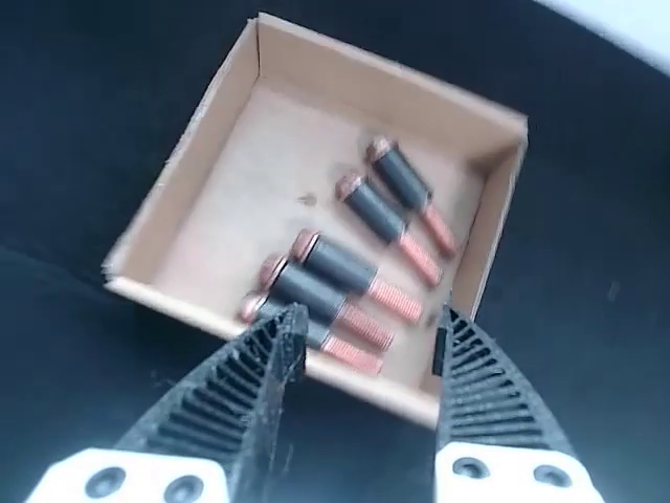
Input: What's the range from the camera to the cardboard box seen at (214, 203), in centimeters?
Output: 27.6 cm.
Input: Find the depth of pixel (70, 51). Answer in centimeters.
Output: 30.2 cm.
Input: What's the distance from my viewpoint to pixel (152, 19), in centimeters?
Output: 31.6 cm.
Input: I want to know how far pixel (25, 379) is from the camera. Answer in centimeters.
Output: 24.2 cm.
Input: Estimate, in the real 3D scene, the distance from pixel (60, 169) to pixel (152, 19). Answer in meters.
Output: 0.119 m.
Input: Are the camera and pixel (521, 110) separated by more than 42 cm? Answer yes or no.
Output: No.
